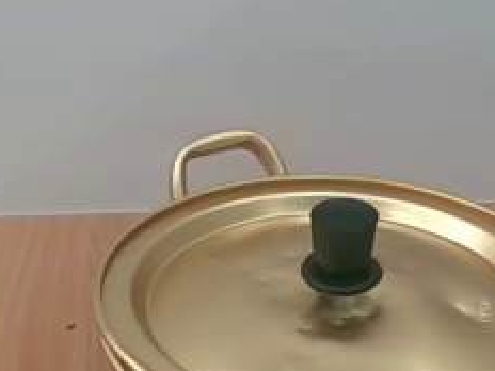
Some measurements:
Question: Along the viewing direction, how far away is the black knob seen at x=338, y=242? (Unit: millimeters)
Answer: Approximately 271 millimeters.

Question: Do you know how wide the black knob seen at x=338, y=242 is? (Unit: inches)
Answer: 0.8 inches

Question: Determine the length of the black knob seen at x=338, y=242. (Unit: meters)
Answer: My estimate is 0.032 meters.

